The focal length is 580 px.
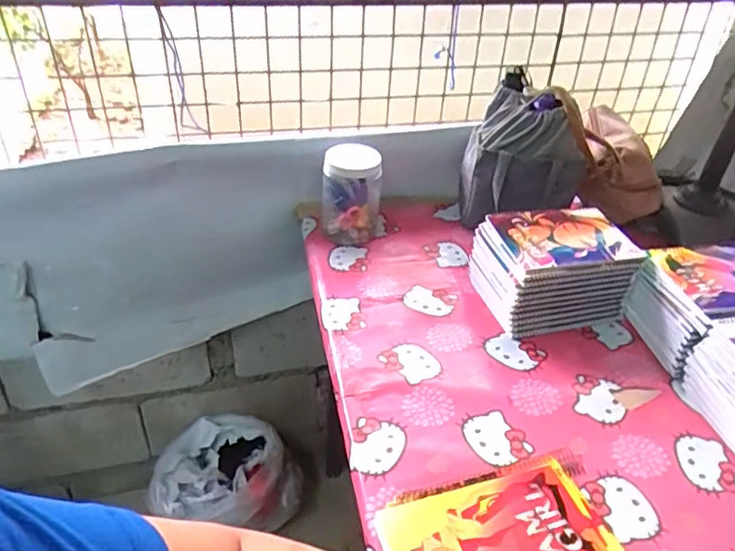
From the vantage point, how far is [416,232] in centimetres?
109.4

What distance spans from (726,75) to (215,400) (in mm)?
1287

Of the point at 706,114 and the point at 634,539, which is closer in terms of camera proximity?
the point at 634,539

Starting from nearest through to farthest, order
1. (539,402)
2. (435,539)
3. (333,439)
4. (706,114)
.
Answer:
(435,539), (539,402), (706,114), (333,439)

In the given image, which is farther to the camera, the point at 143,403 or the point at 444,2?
the point at 143,403

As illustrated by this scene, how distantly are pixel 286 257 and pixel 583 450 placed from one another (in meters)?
0.702

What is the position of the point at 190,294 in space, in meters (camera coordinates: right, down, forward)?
(-0.346, 0.037, 1.131)

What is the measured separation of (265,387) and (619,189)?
85.4 cm

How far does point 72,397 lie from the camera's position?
118.9 cm

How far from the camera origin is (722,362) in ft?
2.391

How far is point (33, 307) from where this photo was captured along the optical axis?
3.228 ft

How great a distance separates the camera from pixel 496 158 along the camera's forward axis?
1.020 metres

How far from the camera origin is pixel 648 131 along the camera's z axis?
1.287 meters

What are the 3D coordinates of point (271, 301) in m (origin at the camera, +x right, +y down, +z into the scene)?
(-0.201, 0.053, 1.209)

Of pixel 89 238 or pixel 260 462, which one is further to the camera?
pixel 260 462

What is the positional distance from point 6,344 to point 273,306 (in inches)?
18.90

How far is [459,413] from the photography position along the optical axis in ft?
2.453

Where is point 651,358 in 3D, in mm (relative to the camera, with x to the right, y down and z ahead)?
(419, 123, 855)

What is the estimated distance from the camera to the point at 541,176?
3.348 feet

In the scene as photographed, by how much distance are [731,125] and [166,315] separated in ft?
3.551

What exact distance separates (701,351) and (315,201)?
70.3 centimetres

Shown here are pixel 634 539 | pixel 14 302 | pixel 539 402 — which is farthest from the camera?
pixel 14 302

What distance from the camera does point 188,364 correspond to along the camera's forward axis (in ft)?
3.996
